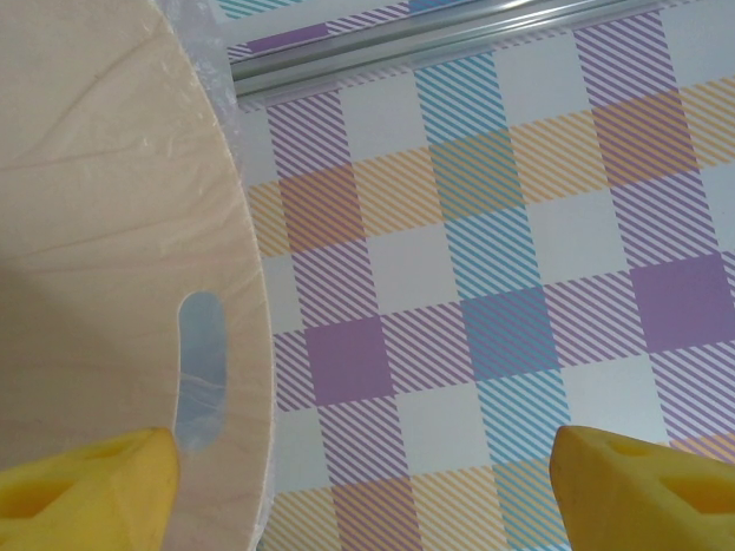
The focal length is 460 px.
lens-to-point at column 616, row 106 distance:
20 inches
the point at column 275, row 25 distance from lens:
19 inches
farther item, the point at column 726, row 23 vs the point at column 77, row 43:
the point at column 726, row 23
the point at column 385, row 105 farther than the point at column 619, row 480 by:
18 inches
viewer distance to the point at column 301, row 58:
20 inches
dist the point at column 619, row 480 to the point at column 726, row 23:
24 inches
